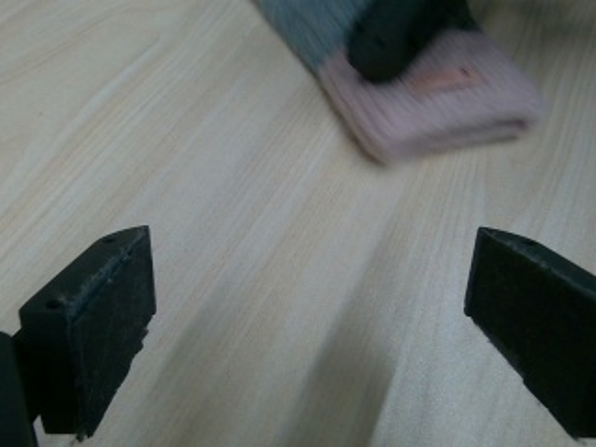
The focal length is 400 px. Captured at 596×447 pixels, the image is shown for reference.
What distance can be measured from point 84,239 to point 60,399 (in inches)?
3.00

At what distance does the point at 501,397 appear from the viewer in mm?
123

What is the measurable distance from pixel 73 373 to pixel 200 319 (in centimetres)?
6.1

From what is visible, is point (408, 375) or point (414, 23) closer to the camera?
point (408, 375)

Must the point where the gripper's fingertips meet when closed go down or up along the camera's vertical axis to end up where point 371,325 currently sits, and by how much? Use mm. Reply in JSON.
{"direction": "down", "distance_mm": 25}

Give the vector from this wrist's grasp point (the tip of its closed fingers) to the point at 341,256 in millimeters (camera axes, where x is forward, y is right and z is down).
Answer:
(24, 11, 5)

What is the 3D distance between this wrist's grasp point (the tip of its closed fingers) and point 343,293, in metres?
0.03

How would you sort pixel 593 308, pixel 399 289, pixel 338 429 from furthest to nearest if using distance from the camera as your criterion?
pixel 399 289 → pixel 338 429 → pixel 593 308

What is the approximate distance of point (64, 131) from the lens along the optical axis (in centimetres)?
14.4

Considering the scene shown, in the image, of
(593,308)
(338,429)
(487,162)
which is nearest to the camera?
(593,308)

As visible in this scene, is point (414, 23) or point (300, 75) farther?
point (300, 75)

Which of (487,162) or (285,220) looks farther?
(487,162)

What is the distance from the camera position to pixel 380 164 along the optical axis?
0.16 metres

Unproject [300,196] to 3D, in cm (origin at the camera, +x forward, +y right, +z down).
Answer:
(14.6, 0.1, -1.0)

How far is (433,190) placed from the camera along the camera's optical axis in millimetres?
156

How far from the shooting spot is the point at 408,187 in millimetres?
155

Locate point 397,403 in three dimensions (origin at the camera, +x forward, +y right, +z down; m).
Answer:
(0.118, 0.028, 0.052)

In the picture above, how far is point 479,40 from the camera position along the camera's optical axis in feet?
0.59

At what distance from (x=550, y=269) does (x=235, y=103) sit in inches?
5.02

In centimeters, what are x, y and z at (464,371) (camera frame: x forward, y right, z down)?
(12.5, 5.0, 4.5)

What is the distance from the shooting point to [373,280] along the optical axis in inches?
5.31

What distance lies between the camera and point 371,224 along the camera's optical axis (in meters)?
0.14

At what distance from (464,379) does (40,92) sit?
0.599 feet

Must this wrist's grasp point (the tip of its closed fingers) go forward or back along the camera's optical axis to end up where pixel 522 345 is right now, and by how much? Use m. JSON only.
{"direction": "back", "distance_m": 0.033}

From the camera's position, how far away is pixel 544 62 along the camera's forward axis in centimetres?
20.6

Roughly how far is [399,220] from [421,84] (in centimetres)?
5.8
